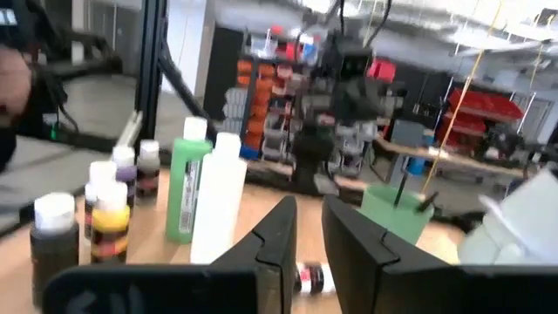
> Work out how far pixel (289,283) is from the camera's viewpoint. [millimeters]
69
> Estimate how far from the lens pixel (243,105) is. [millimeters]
2508
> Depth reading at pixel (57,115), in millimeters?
633
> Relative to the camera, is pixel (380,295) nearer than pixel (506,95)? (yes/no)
Yes.
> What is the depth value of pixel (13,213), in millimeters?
368
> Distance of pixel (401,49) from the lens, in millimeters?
4398
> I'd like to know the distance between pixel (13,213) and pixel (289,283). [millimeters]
462
